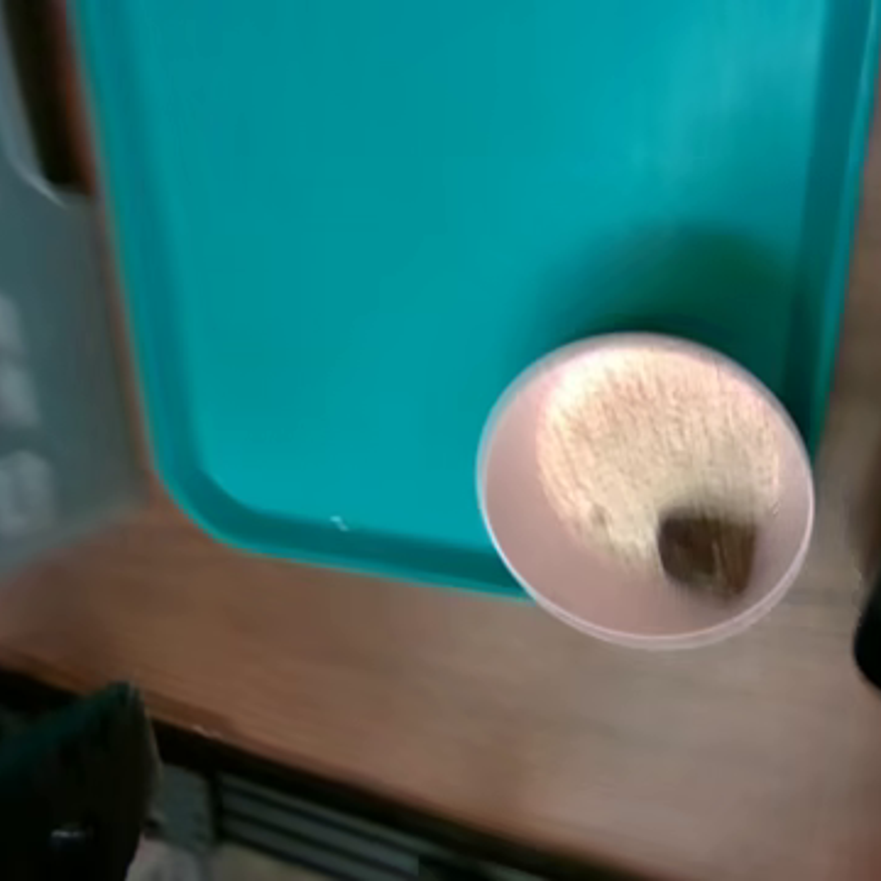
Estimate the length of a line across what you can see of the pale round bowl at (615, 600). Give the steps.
Real size ≈ 12.5 cm
Edges: (478, 490), (813, 490)
Apparent size = 813 - 478 = 335 px
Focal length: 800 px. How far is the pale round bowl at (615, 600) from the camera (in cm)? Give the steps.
Depth = focal length × real size / apparent size = 800 × 12.5 / 335 = 29.9 cm
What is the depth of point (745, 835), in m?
0.387
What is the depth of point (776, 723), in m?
0.360
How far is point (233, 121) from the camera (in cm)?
33.8
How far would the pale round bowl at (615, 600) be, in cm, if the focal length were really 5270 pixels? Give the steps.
Depth = focal length × real size / apparent size = 5270 × 12.5 / 335 = 196.6 cm
